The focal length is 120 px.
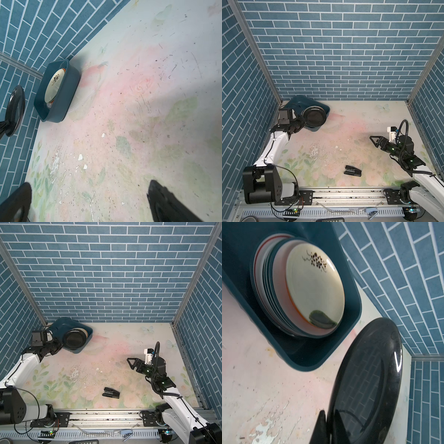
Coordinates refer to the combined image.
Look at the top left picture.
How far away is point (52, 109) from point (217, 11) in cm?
43.7

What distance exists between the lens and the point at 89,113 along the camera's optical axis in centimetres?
38.2

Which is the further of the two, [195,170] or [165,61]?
[165,61]

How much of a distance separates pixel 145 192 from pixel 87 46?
0.529 meters

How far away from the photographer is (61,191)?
35.3 centimetres

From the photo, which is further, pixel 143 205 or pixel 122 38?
pixel 122 38

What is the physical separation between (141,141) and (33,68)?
84.2 centimetres

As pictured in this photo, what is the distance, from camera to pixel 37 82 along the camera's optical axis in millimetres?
800

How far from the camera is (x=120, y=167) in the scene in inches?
10.11

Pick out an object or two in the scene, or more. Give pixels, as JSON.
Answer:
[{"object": "black plate", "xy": [15, 111]}, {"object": "cream plate", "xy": [55, 84]}]

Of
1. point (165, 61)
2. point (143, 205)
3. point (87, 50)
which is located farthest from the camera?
point (87, 50)

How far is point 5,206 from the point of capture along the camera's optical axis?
2.36 inches

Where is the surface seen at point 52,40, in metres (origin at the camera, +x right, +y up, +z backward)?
(-0.292, 0.325, -0.582)

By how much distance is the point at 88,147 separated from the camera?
13.32 inches

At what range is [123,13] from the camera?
16.97 inches

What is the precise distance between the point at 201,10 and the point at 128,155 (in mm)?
274

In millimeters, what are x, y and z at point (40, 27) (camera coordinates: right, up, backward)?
(-315, 350, -522)

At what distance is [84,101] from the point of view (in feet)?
1.393
